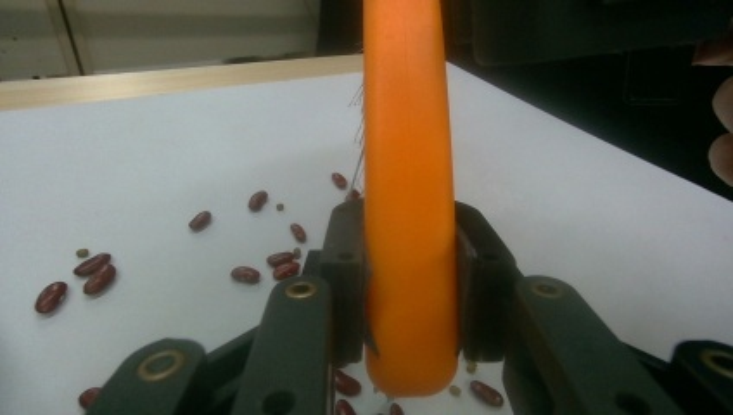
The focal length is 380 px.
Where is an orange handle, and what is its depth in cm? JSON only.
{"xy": [408, 215], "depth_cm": 8.3}
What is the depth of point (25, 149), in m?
0.239
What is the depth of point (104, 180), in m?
0.231
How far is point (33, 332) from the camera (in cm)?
15.5
